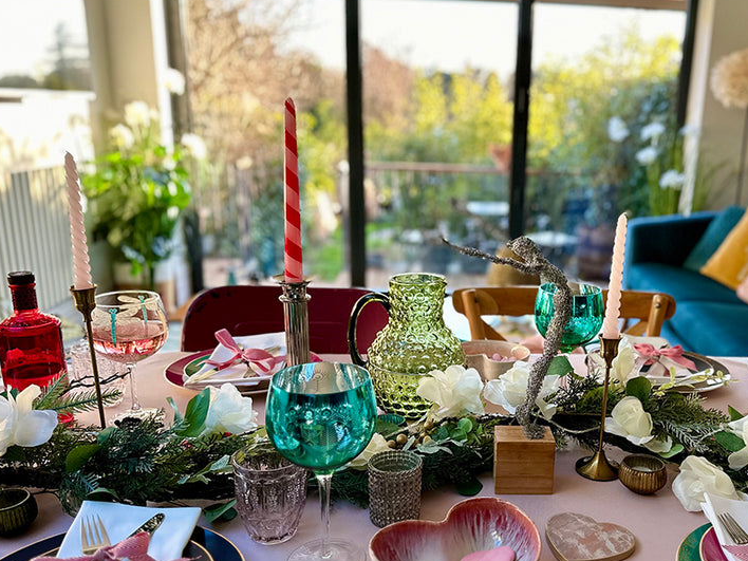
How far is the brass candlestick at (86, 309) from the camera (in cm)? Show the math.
Opposite edges: (89, 285), (101, 428)
True size ≈ 18.6 cm
Apparent size = √((101 - 89)² + (428 - 285)²) = 144 px
Focal length ≈ 730 px
Distance = focal length × true size / apparent size = 730 × 18.6 / 144 = 94.3 cm
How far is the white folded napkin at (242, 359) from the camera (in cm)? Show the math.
Opposite edges: (198, 364), (284, 357)
True size ≈ 15.2 cm
Apparent size = √((284 - 198)² + (364 - 357)²) = 86 px
Distance = focal length × true size / apparent size = 730 × 15.2 / 86 = 129.0 cm
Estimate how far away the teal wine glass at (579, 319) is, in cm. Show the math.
Opposite edges: (534, 318), (604, 318)
True size ≈ 10.4 cm
Apparent size = 604 - 534 = 70 px
Distance = focal length × true size / apparent size = 730 × 10.4 / 70 = 108.5 cm
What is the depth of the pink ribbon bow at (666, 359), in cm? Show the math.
Opposite edges: (638, 356), (695, 366)
True size ≈ 10.9 cm
Apparent size = √((695 - 638)² + (366 - 356)²) = 58 px
Distance = focal length × true size / apparent size = 730 × 10.9 / 58 = 137.2 cm
